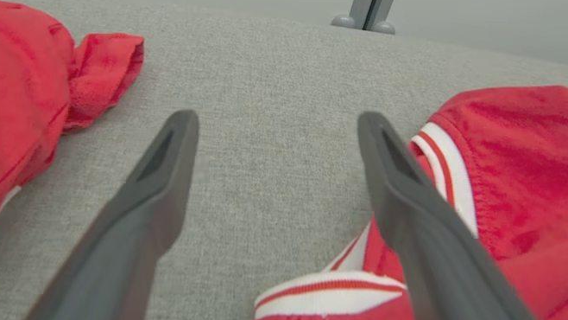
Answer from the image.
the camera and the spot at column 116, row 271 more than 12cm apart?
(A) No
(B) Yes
(A) No

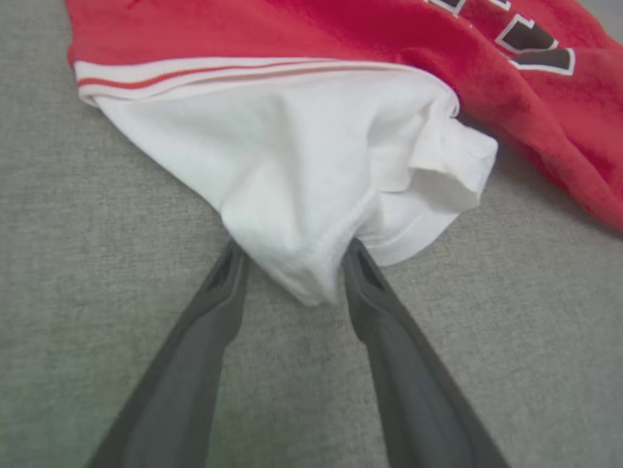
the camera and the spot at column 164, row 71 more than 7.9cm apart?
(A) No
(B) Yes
(B) Yes

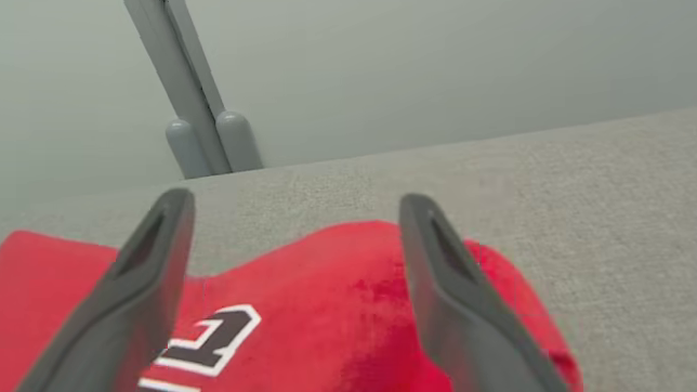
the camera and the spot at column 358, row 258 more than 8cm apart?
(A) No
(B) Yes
(B) Yes

